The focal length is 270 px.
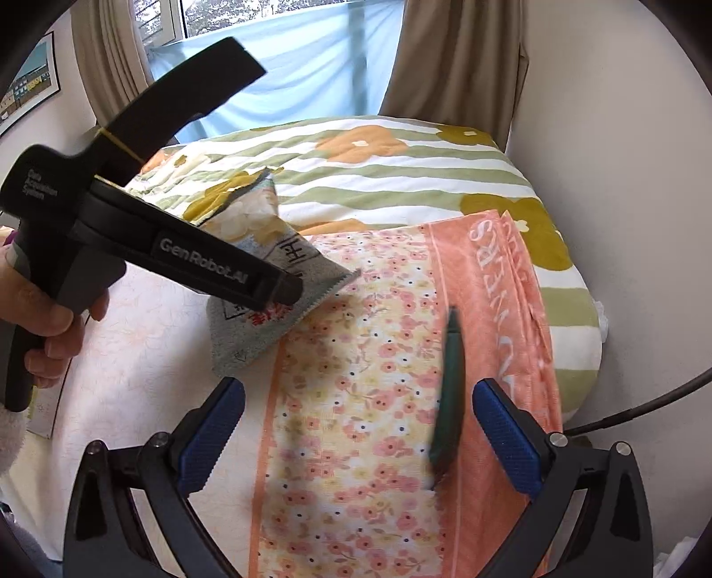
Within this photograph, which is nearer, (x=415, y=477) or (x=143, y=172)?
(x=415, y=477)

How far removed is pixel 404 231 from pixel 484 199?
1.142 ft

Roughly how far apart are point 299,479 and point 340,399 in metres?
0.045

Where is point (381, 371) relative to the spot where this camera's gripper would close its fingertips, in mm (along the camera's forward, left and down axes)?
(8, -12, -1)

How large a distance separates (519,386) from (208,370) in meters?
0.160

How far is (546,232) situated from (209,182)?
77.4cm

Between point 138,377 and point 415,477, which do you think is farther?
point 138,377

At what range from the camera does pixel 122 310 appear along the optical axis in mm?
171

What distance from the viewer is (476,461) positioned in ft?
0.330

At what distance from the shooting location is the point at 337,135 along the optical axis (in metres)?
0.651

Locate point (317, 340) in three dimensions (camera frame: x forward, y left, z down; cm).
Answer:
(15.0, 2.1, 2.1)

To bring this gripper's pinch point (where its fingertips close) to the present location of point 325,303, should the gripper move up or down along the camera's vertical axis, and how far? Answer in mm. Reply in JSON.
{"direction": "up", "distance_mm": 36}

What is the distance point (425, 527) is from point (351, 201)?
1.551 feet

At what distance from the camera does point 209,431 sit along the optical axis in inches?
2.94

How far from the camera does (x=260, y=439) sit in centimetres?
11.8

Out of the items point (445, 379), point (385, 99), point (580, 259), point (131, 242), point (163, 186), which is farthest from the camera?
point (385, 99)

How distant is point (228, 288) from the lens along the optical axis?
102 millimetres

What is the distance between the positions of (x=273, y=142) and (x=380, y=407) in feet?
2.602

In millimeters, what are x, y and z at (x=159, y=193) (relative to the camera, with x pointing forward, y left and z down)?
(611, 587, -327)

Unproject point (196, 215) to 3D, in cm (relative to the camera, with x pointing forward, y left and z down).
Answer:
(50.4, 35.2, -19.1)

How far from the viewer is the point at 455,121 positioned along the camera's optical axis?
0.759 metres

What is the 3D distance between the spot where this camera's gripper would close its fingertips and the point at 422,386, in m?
0.033

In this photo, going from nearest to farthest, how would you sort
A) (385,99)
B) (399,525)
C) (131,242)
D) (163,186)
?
(131,242) → (399,525) → (163,186) → (385,99)

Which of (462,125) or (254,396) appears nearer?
(254,396)

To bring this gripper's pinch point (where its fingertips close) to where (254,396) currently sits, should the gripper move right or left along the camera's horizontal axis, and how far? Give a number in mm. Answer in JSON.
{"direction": "left", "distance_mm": 55}

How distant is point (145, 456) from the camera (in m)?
0.053

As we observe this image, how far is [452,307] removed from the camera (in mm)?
157
